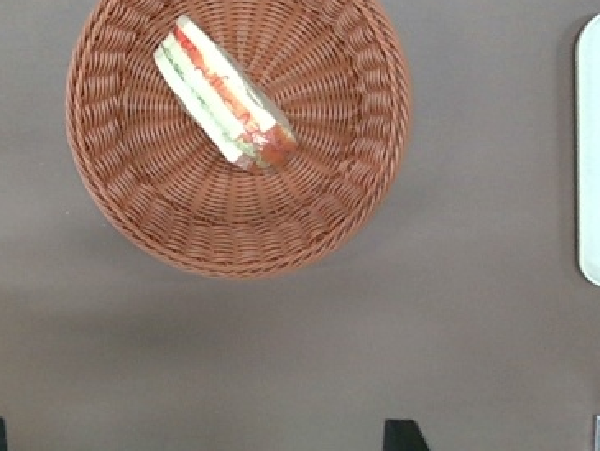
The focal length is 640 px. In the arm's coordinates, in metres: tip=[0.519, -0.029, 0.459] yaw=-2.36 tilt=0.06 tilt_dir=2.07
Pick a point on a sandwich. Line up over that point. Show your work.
Sandwich: at (222, 92)
Spot straight below the gripper: (239, 176)
Gap right in the picture ≈ -0.010 m
Gap up in the picture ≈ 0.078 m
Picture right, in the arm's axes = (cos(yaw), sin(yaw)) = (cos(-2.36), sin(-2.36)) = (-0.710, -0.704)
Picture up, in the arm's axes = (-sin(yaw), cos(yaw)) = (0.704, -0.710)
Move = gap right * picture right + gap up * picture up = -0.010 * (-0.710, -0.704) + 0.078 * (0.704, -0.710) = (0.062, -0.048) m
Goal = tip + move = (0.519, -0.029) + (0.062, -0.048) = (0.581, -0.077) m
Distance to move = sqrt(0.062^2 + (-0.048)^2) = 0.078 m
Lined up before the move (within 0.02 m)? 0.078 >= 0.02, so no
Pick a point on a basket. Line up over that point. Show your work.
Basket: at (130, 173)
Spot straight below the gripper: (239, 176)
Gap right in the picture ≈ -0.101 m
Gap up in the picture ≈ 0.005 m
Picture right, in the arm's axes = (cos(yaw), sin(yaw)) = (cos(-2.36), sin(-2.36)) = (-0.710, -0.704)
Picture up, in the arm's axes = (-sin(yaw), cos(yaw)) = (0.704, -0.710)
Move = gap right * picture right + gap up * picture up = -0.101 * (-0.710, -0.704) + 0.005 * (0.704, -0.710) = (0.075, 0.068) m
Goal = tip + move = (0.519, -0.029) + (0.075, 0.068) = (0.594, 0.039) m
Distance to move = sqrt(0.075^2 + 0.068^2) = 0.101 m
Lined up before the move (within 0.02 m)? 0.101 >= 0.02, so no
